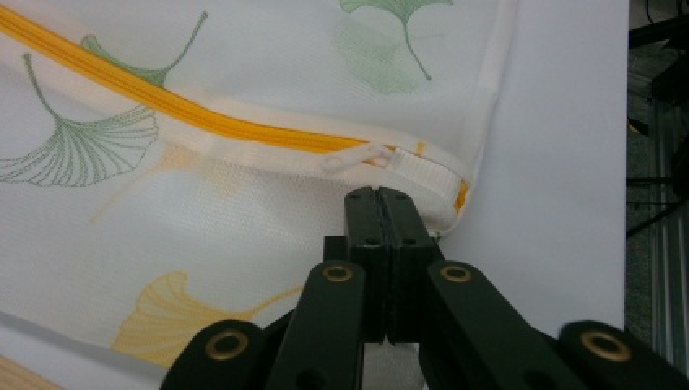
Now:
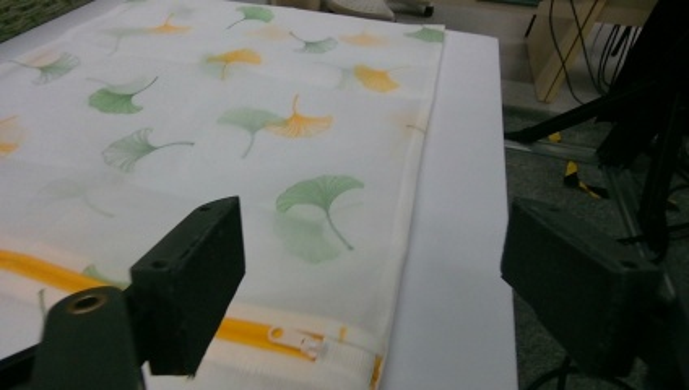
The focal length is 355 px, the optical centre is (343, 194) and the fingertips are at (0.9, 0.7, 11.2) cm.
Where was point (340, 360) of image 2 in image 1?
[418, 172]
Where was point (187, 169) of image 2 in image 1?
out of view
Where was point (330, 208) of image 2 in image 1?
[409, 23]
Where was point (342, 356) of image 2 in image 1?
[419, 169]
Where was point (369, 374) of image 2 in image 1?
[454, 194]
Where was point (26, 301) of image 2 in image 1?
[9, 66]
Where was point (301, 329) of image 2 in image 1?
[367, 138]
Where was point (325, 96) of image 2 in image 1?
out of view
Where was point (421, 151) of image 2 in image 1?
out of view
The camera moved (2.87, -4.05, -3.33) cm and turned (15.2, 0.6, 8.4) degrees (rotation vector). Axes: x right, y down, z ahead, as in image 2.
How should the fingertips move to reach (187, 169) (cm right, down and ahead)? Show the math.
Same point in image 1: out of view, so can't triangulate
Depth by eye ≈ 25.2 cm
Right of the camera = (x - centre x) × depth / focal length = (187 - 343) × 25.2 / 355 = -11.1 cm
Down from the camera = (y - centre y) × depth / focal length = (169 - 194) × 25.2 / 355 = -1.8 cm
Offset = (right, down, depth) - fingertips = (-11.1, -1.8, 25.2) - (0.9, 0.7, 11.2) = (-12.0, -2.5, 14.0) cm
Would the fingertips close on that exact spot? no
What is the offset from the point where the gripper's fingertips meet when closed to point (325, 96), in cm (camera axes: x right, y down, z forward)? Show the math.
Same point in image 1: out of view, so can't triangulate
Depth by eye ≈ 31.9 cm
Right of the camera = (x - centre x) × depth / focal length = (325 - 343) × 31.9 / 355 = -1.6 cm
Down from the camera = (y - centre y) × depth / focal length = (96 - 194) × 31.9 / 355 = -8.8 cm
Offset = (right, down, depth) - fingertips = (-1.6, -8.8, 31.9) - (0.9, 0.7, 11.2) = (-2.5, -9.5, 20.7) cm
Would the fingertips close on that exact spot? no
